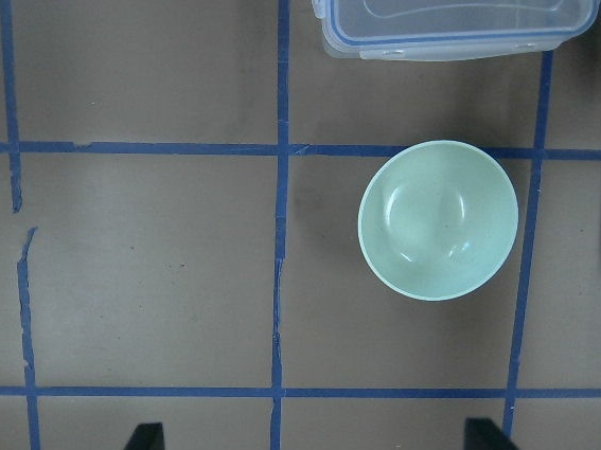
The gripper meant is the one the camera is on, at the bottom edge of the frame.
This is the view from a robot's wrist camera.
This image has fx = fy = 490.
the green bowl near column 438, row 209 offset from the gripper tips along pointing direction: 31.1 cm
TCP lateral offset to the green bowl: 14.0 cm to the right
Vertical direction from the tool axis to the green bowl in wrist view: Up
